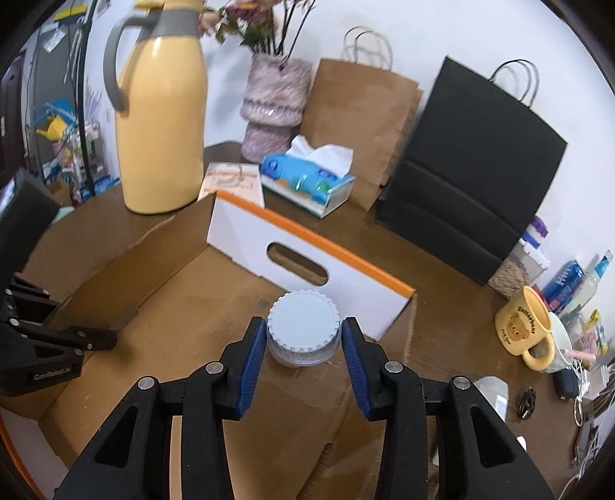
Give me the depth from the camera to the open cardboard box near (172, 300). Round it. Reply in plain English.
The camera is separated from the open cardboard box near (172, 300) by 20 centimetres.
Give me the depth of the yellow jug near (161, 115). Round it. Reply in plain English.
The camera is separated from the yellow jug near (161, 115) by 20 centimetres.
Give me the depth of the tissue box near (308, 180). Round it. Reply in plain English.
The camera is separated from the tissue box near (308, 180) by 34 centimetres.
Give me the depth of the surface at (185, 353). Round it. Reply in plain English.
The camera is separated from the surface at (185, 353) by 17 centimetres.
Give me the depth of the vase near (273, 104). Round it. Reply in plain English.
The camera is separated from the vase near (273, 104) by 36 centimetres.
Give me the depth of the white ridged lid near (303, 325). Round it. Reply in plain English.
The camera is separated from the white ridged lid near (303, 325) by 11 centimetres.
